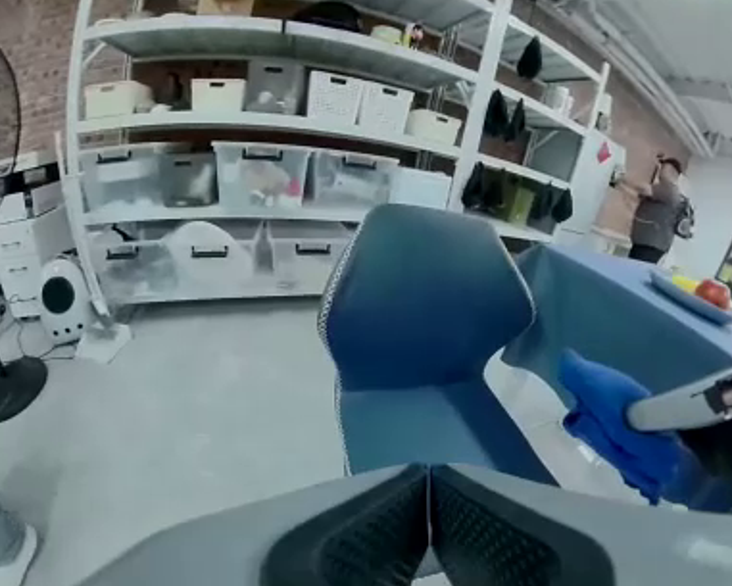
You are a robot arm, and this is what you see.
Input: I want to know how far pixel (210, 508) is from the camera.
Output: approx. 0.714 m
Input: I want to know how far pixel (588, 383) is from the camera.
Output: approx. 0.183 m
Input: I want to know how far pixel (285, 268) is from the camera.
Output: approx. 1.525 m
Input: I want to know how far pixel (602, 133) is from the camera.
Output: approx. 1.736 m
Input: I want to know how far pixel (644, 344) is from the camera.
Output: approx. 0.364 m
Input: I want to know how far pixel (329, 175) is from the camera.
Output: approx. 1.466 m
